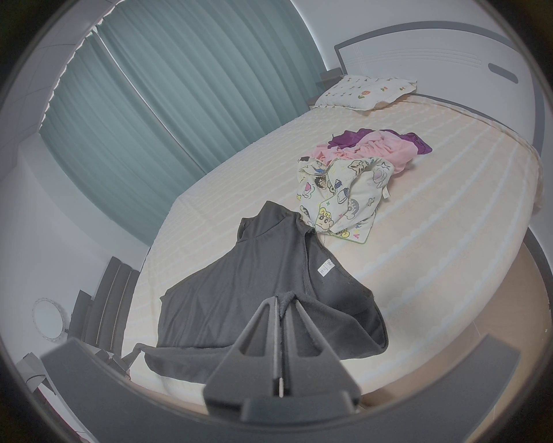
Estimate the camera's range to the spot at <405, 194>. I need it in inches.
10.8
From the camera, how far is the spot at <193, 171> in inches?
58.4
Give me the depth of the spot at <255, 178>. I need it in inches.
26.1
